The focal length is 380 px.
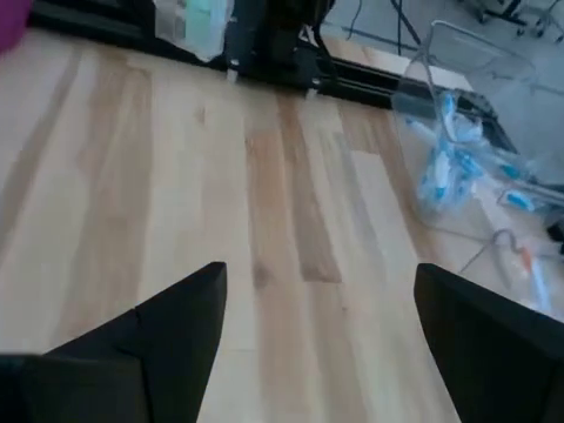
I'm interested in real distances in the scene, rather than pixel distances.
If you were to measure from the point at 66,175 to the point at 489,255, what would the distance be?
43.4 centimetres

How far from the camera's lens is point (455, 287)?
0.285ft

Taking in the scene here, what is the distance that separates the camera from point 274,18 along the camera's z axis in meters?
0.445

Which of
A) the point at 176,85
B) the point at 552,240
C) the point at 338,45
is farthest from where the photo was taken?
the point at 338,45

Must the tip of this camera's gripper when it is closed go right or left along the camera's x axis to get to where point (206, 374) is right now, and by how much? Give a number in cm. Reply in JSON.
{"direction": "left", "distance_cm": 2.9}

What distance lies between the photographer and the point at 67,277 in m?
0.266

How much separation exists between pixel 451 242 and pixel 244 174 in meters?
0.240

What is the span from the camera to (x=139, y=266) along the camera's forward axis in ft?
0.946

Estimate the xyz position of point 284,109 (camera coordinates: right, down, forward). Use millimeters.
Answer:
(4, -127, 476)

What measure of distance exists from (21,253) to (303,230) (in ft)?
0.738

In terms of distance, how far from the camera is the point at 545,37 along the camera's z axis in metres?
4.779

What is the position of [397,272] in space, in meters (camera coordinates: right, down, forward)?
(0.112, 0.059, 0.368)

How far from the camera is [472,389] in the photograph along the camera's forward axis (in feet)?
0.256

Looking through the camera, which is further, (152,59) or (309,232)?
(152,59)

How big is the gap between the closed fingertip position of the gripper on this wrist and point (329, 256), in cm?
24.7

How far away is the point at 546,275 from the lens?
43.8cm

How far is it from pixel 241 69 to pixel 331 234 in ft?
0.780

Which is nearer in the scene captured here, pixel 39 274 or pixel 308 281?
pixel 39 274

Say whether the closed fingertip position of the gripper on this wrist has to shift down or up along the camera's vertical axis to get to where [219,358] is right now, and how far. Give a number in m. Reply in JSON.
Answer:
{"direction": "down", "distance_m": 0.084}

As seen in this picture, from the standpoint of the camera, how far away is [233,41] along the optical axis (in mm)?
476

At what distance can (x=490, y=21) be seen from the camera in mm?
4597

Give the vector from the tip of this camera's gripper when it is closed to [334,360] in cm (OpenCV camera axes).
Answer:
(2.9, 9.5, 18.2)

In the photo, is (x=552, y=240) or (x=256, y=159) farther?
(x=552, y=240)

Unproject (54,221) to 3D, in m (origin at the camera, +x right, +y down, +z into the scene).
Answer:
(-0.173, 0.008, 0.289)

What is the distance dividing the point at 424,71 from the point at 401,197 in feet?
0.646

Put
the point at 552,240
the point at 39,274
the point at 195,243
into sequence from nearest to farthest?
the point at 39,274
the point at 195,243
the point at 552,240

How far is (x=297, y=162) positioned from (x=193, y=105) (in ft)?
0.437
